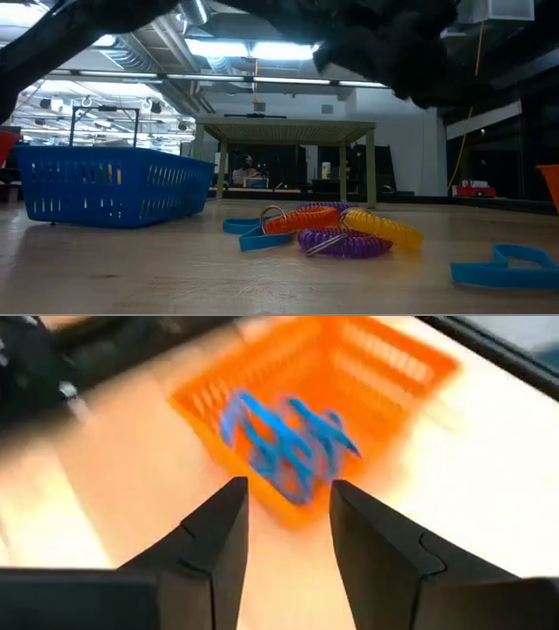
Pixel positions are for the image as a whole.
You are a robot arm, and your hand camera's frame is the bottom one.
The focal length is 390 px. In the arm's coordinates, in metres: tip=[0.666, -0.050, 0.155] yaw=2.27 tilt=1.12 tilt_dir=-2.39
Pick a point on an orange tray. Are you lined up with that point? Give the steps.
Orange tray: pixel (325, 370)
Going straight down, the gripper lands at: (295, 616)
Gap right in the image: about 0.036 m
Gap up in the image: about 0.171 m
Image right, in the arm's axes = (cos(yaw), sin(yaw)) = (cos(2.27), sin(2.27)) = (-0.644, 0.765)
Image up, in the arm's axes = (-sin(yaw), cos(yaw)) = (-0.765, -0.644)
Move = gap right * image right + gap up * image up = 0.036 * (-0.644, 0.765) + 0.171 * (-0.765, -0.644) = (-0.154, -0.083) m
New position = tip + move = (0.666, -0.050) + (-0.154, -0.083) = (0.512, -0.133) m
Length of the move = sqrt((-0.154)^2 + (-0.083)^2) = 0.175 m
Lined up (within 0.02 m)? 0.175 >= 0.02, so no
